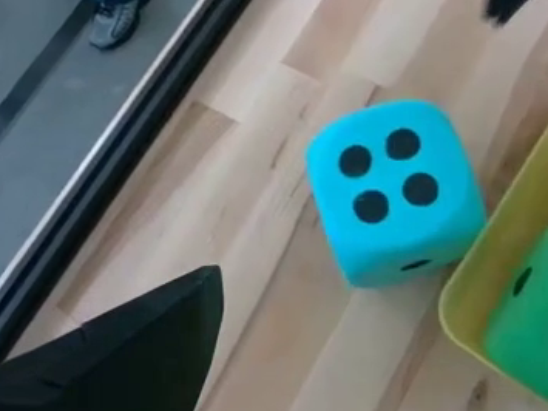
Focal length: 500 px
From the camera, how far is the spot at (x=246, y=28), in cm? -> 39.4 cm.
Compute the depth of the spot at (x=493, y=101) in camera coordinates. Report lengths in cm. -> 32.0 cm.
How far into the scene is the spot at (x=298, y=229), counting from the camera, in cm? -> 33.3 cm.
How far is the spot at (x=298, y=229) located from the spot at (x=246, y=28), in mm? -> 169 mm.
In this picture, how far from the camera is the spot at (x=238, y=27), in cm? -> 39.7 cm.
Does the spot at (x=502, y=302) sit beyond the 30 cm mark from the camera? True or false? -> False.
